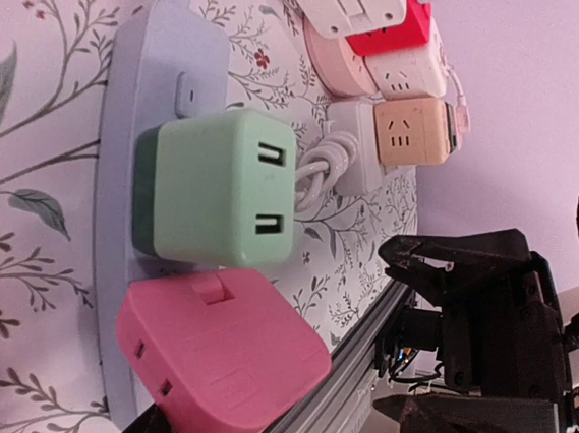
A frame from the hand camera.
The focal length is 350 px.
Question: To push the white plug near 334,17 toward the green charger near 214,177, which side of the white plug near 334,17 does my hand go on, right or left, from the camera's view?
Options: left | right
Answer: right

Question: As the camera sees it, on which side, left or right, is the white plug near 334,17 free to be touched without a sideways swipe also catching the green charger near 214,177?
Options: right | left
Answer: right

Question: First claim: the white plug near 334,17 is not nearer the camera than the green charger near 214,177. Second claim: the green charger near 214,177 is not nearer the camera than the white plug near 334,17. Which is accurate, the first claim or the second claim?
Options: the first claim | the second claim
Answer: the first claim

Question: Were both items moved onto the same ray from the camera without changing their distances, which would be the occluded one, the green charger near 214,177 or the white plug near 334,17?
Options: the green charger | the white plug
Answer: the white plug

